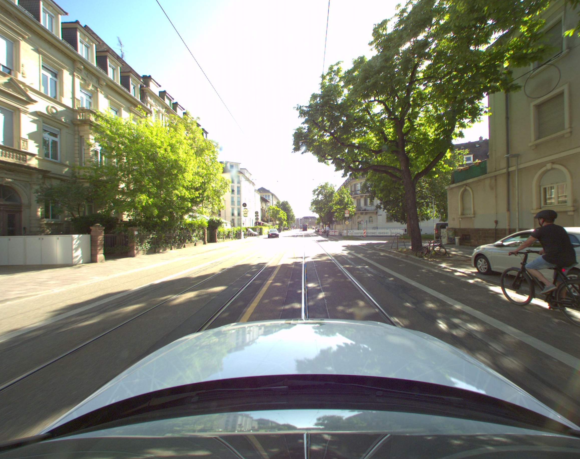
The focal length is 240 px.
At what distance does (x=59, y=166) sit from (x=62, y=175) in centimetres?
56

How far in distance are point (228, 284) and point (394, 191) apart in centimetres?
1388

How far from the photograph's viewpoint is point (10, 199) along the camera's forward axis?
14.6 metres

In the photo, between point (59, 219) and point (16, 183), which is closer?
point (16, 183)

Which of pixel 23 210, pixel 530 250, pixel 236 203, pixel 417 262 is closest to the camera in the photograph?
pixel 530 250

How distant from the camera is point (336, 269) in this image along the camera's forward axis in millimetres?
8769

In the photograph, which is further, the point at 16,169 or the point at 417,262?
the point at 16,169

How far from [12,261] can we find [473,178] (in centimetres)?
2362

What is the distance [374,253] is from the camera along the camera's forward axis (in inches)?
560

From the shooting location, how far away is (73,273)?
30.4 ft

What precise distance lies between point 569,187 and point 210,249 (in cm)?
1966

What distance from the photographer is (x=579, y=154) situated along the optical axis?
859 centimetres

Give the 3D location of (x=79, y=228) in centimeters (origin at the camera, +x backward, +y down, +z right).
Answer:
(-1535, -4, -1266)

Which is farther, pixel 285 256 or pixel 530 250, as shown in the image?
pixel 285 256

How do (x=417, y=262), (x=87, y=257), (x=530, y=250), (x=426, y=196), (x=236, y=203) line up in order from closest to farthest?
(x=530, y=250) → (x=417, y=262) → (x=87, y=257) → (x=426, y=196) → (x=236, y=203)

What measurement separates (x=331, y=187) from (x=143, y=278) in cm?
4868

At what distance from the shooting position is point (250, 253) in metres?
15.6

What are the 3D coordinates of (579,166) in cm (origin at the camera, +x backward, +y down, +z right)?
(-862, -234, 1092)

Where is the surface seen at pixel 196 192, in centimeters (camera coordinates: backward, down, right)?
(-1717, -255, -640)

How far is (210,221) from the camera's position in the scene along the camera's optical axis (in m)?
27.0

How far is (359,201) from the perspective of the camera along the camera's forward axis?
48.8 m

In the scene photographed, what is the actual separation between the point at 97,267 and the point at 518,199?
19.2 m

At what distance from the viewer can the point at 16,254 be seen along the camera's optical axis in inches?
431
